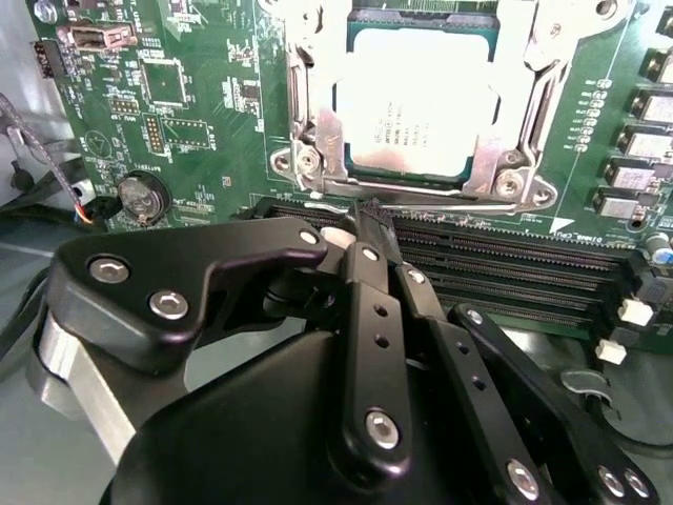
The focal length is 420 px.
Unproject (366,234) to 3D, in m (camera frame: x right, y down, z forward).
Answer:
(0.010, -0.005, 0.132)

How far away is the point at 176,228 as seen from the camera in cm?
9.2

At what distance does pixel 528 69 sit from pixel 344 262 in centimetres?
7.5

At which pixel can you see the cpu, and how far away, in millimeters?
(419, 104), 128 millimeters

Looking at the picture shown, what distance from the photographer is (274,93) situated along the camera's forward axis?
0.475 ft

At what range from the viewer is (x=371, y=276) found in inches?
4.31

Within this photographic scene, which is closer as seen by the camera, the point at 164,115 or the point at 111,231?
the point at 164,115

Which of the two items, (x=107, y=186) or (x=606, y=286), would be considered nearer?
(x=606, y=286)

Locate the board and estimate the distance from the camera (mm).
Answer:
(188, 116), 159 mm

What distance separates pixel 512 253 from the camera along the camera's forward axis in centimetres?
15.6

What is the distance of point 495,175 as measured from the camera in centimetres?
13.7

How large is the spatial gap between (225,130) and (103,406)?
117mm

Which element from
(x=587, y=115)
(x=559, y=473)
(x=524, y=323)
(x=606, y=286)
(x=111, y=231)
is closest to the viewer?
(x=559, y=473)

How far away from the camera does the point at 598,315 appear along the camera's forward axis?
15.5cm

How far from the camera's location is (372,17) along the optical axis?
4.69 inches

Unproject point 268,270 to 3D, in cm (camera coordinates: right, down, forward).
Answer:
(-1.7, 0.5, 10.4)

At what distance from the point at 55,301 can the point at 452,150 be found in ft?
0.373

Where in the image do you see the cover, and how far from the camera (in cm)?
[306,116], 14.1 cm

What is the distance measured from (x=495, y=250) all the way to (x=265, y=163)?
94 millimetres

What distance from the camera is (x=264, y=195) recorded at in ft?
0.560
